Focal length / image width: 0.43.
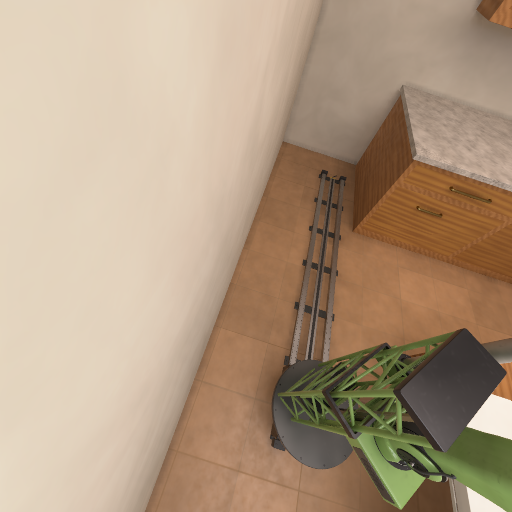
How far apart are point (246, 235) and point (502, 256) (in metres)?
2.330

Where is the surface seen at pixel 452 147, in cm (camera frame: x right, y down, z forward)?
(145.3, -80.2, 171.8)

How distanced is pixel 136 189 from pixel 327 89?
2877 millimetres

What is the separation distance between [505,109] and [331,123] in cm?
155.0

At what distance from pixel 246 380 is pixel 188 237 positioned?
1371 millimetres

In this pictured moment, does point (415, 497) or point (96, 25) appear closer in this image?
point (96, 25)

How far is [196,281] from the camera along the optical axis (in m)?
0.599

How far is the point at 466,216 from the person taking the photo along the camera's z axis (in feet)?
6.185

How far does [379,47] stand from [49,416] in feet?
9.833

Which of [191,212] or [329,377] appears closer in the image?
[191,212]

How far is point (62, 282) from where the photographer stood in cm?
16.4

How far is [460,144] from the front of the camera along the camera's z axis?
1767 millimetres

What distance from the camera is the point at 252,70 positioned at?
475 millimetres

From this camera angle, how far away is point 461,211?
1862mm

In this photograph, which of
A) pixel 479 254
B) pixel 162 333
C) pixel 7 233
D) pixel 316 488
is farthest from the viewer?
pixel 479 254

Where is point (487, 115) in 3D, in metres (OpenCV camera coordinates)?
(2.170, -1.317, 2.179)

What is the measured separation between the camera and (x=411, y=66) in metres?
2.100

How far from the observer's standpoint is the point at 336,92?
94.69 inches

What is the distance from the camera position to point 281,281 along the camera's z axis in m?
1.917

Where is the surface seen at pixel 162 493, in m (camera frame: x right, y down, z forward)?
(-0.472, 1.200, 1.174)

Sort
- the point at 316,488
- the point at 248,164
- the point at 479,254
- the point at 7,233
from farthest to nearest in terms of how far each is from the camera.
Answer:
the point at 479,254, the point at 316,488, the point at 248,164, the point at 7,233

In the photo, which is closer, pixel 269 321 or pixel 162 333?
pixel 162 333

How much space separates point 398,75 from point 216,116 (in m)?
2.721
